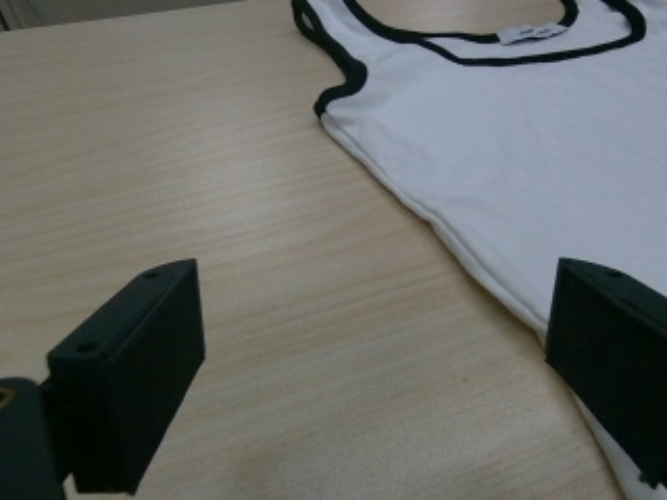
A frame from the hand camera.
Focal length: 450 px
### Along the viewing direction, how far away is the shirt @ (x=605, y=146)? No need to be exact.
It's roughly 22 centimetres from the lens.

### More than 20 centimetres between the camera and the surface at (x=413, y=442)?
No

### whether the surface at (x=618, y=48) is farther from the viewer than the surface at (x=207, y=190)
Yes

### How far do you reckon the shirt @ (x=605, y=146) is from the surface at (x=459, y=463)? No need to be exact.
About 18 centimetres, straight-line.

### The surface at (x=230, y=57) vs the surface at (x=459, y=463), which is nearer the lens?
the surface at (x=459, y=463)

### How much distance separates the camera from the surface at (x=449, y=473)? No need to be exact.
11 centimetres from the camera.

